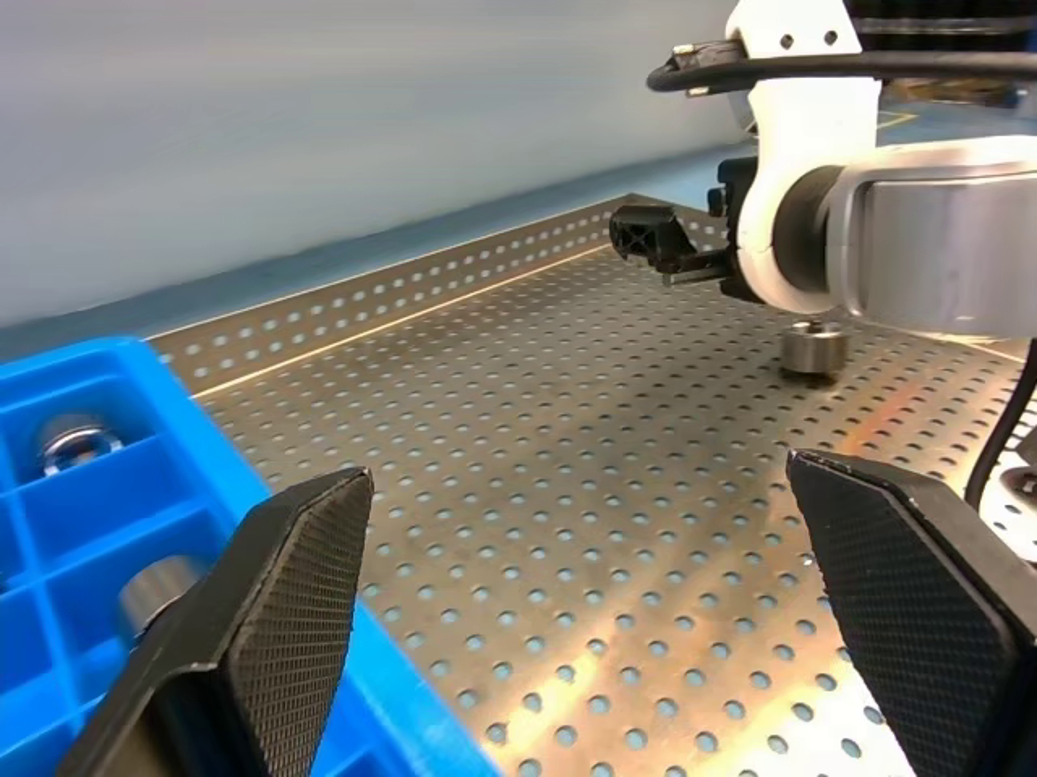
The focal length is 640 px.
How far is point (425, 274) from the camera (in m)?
0.44
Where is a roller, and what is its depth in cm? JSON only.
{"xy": [809, 348], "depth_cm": 35.0}
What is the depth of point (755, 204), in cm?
24.2
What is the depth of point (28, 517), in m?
0.23
